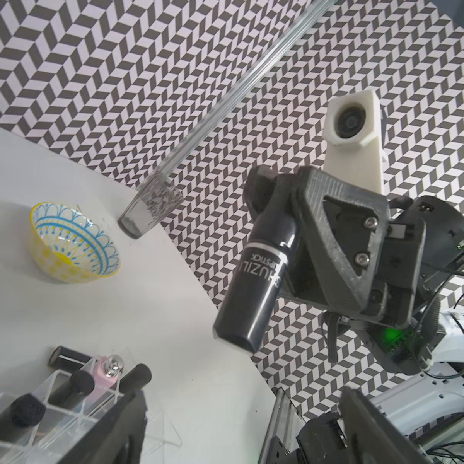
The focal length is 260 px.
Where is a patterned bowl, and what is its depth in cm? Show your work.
Position in the image: (74, 252)
Edge pixels: (29, 242), (113, 244)
Span in pixels = √((113 − 29)² + (244 − 242)²) = 84 px
True span ≈ 11.6 cm
Distance = focal length × true span / span in pixels = 260 × 11.6 / 84 = 35.9 cm
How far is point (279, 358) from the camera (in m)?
0.734
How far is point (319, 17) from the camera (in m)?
0.754
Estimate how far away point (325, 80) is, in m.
0.738
